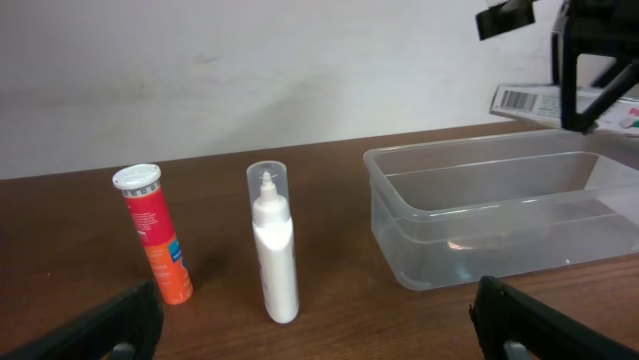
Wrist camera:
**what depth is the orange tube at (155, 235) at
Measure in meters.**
Roughly 0.27 m from the viewpoint.

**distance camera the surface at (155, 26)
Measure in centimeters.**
That's 50 cm.

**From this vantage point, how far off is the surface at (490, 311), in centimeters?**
Depth: 9 cm.

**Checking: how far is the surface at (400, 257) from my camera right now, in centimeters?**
It's 31 cm away.

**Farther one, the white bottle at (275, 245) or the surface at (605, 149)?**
It's the surface at (605, 149).

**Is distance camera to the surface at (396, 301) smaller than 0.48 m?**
yep

